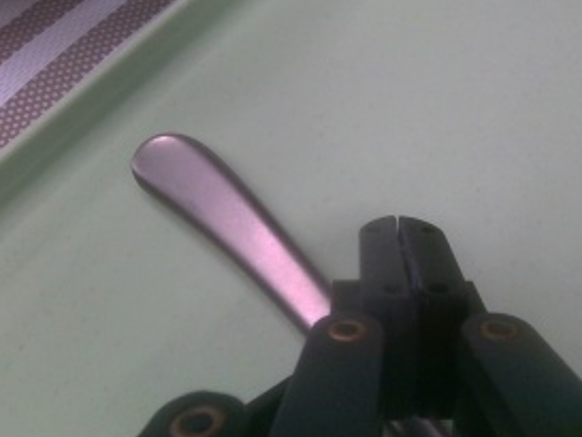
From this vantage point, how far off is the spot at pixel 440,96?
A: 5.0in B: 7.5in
A
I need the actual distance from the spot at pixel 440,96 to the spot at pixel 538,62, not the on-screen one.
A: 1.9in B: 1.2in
B
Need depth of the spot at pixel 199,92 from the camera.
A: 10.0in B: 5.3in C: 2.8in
B
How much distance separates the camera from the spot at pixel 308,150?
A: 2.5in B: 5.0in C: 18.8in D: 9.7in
B
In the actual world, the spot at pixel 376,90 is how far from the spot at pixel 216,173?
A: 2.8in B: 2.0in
B
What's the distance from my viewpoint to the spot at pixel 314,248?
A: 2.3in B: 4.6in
B
